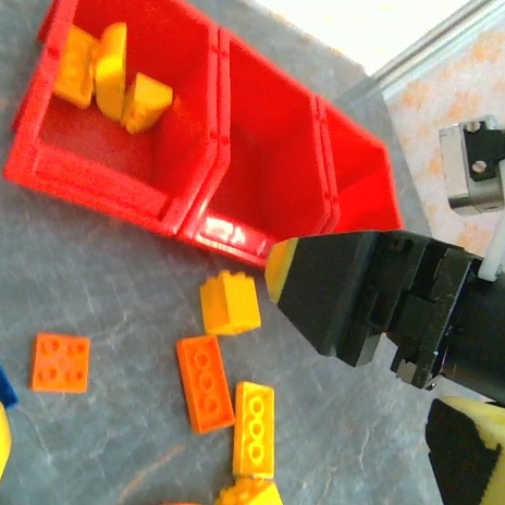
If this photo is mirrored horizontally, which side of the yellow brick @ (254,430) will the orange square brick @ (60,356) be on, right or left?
right

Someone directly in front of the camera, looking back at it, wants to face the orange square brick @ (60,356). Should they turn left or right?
right

